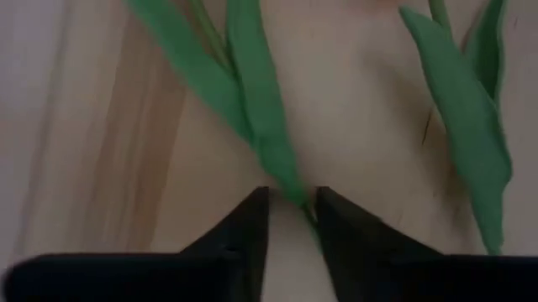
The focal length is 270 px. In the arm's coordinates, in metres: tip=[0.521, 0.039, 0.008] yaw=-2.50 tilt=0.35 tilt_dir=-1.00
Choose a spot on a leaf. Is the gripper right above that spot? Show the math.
Leaf: at (255, 117)
Going straight down, the gripper lands at: (295, 200)
Error right in the image ≈ -0.016 m
Error up in the image ≈ 0.032 m
Image right, in the arm's axes = (cos(yaw), sin(yaw)) = (cos(-2.50), sin(-2.50)) = (-0.801, -0.598)
Image up, in the arm's axes = (-sin(yaw), cos(yaw)) = (0.598, -0.801)
Move = error right × image right + error up × image up = -0.016 × (-0.801, -0.598) + 0.032 × (0.598, -0.801) = (0.032, -0.016) m
Goal = tip + move = (0.521, 0.039) + (0.032, -0.016) = (0.553, 0.023) m
Length of the move = √(0.032² + (-0.016)²) = 0.036 m
Lined up (within 0.02 m)? 0.036 ≥ 0.02, so no
